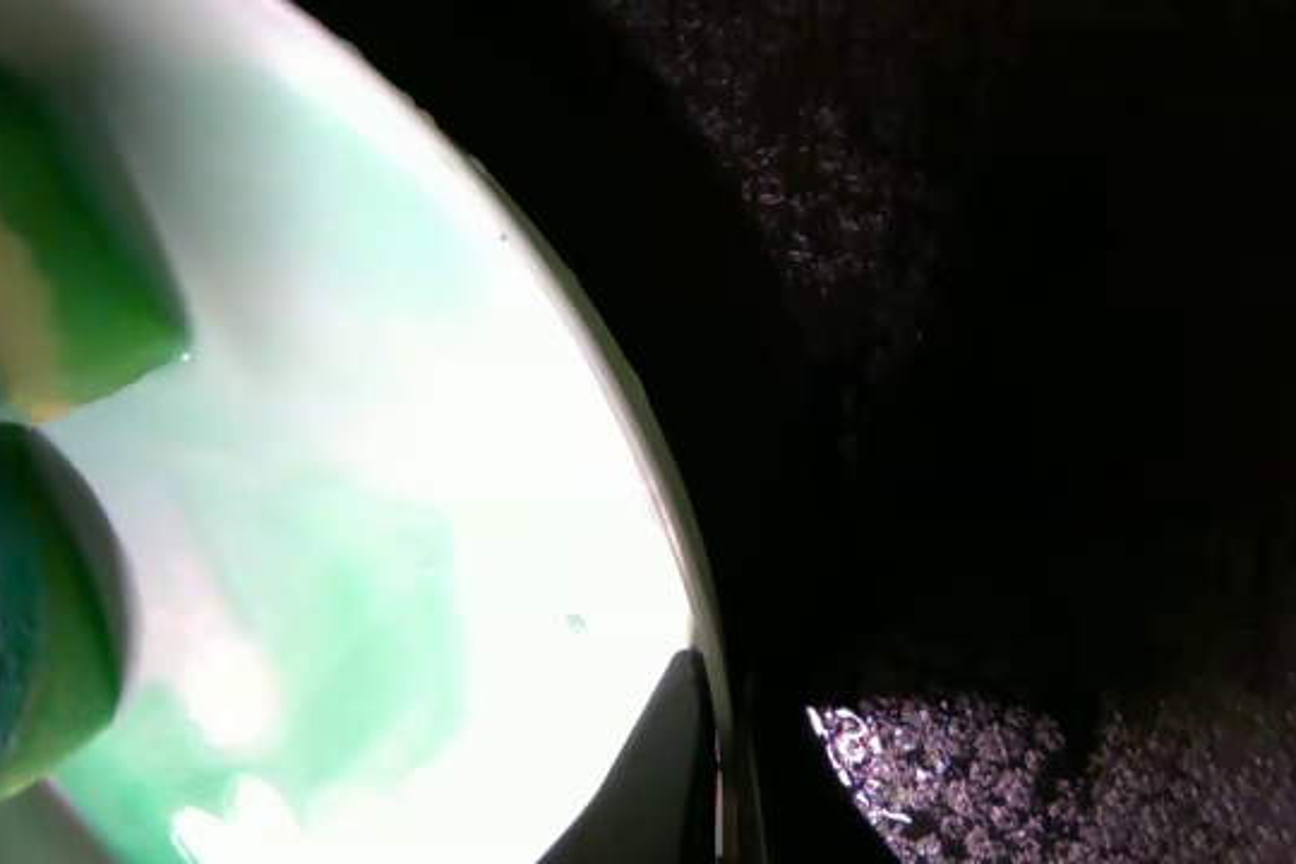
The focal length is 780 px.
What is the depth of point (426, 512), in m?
0.11
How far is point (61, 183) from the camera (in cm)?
10.8
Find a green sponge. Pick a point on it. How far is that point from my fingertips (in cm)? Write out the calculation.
Where the fingertips would meet: pixel (713, 715), depth ≈ 9.5 cm
Green sponge: pixel (37, 649), depth ≈ 12.7 cm
Forward = object depth − fingertip depth = 12.7 − 9.5 = 3.2 cm
Right of the fingertips ≈ -11.2 cm
Down from the fingertips ≈ 0.1 cm
Total distance = √(forward² + right² + down²) = √(3.2² + (-11.2)² + 0.1²) = 11.6 cm
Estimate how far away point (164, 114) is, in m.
0.10
